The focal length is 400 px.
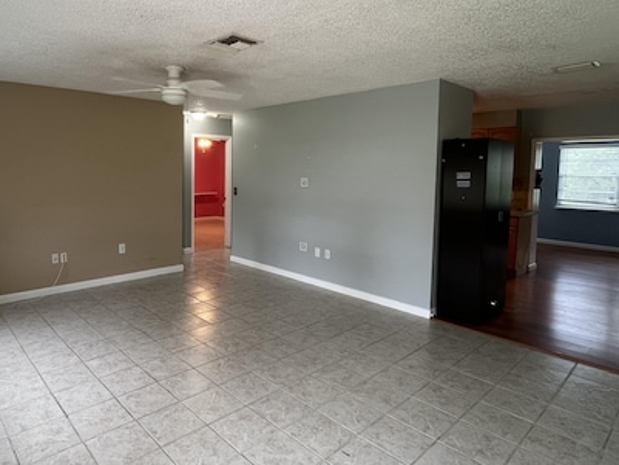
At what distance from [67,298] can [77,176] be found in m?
1.42

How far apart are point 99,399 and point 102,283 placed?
2.62 meters

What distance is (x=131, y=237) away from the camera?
497cm

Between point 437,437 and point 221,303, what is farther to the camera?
point 221,303

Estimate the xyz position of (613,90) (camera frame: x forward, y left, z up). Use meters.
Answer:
(4.94, -3.27, 1.61)

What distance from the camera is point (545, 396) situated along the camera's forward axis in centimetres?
310

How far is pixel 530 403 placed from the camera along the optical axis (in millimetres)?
2974

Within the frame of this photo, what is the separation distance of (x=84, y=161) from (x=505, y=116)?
6.09 meters

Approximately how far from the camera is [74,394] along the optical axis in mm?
2483

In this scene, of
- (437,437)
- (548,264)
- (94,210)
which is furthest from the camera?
(548,264)

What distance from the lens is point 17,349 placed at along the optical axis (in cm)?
295

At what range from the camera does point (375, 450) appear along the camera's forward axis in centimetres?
233

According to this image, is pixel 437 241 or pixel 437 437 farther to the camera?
pixel 437 241

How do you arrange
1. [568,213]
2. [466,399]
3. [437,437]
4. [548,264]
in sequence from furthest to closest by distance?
[568,213] → [548,264] → [466,399] → [437,437]

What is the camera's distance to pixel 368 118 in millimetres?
4589

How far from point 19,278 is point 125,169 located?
1761mm

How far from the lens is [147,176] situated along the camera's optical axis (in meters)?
5.01

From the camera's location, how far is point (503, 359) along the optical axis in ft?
11.9

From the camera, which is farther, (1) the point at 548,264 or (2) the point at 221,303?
(1) the point at 548,264

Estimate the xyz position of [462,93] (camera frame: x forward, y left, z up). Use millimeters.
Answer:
(4498, -1571, 1513)

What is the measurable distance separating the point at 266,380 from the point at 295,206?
2959mm

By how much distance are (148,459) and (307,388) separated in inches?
45.0

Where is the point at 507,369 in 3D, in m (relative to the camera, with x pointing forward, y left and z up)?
(3.44, -1.44, -1.02)
